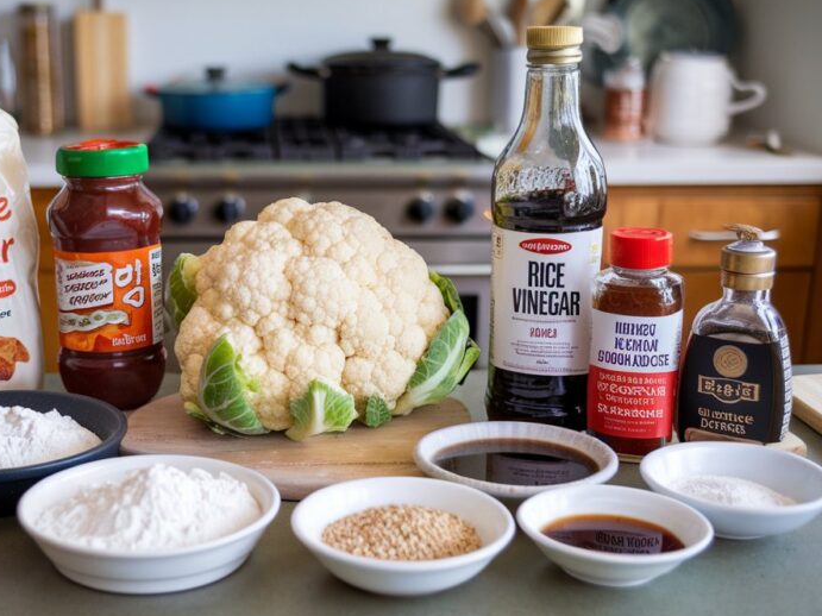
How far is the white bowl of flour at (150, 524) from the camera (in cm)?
76.3
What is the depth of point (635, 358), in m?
0.931
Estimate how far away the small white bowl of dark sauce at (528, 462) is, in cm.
91.2
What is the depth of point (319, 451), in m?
0.999
